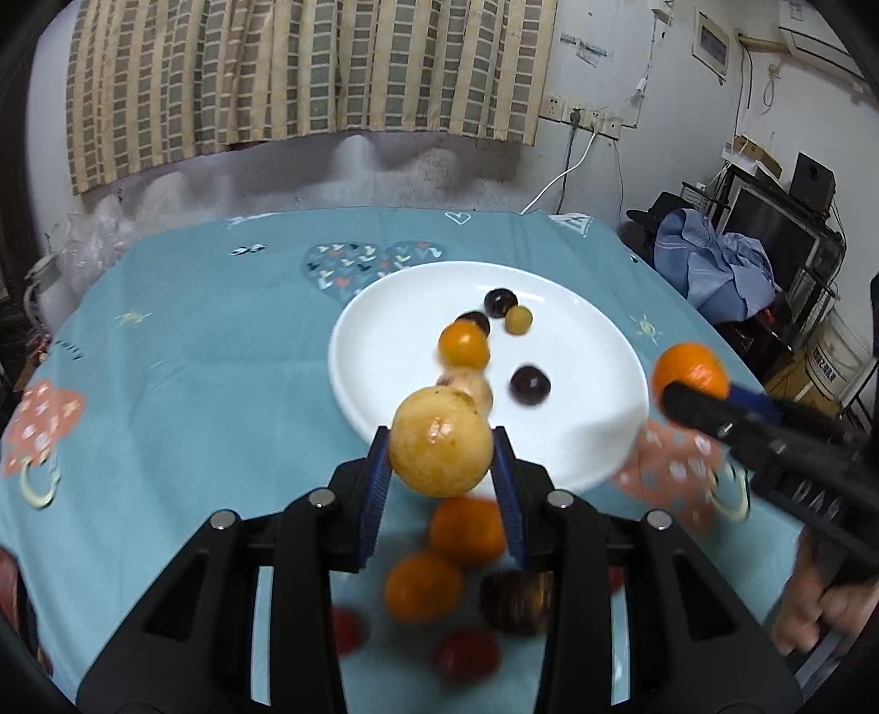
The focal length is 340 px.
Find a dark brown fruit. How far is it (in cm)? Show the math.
Location: (529, 385)
Edges: (517, 401), (541, 371)
Apparent size = √((541 - 517)² + (401 - 371)²) = 38 px
True size ≈ 2.8 cm
Distance = focal length × true size / apparent size = 340 × 2.8 / 38 = 25.1 cm
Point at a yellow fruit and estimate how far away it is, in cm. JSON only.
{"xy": [440, 447], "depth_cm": 9.9}
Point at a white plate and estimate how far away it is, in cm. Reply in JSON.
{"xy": [581, 432], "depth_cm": 23.7}
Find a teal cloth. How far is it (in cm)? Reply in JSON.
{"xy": [212, 407], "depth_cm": 21.5}
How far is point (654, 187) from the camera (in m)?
1.045
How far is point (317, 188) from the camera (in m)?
0.865
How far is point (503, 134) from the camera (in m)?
0.769
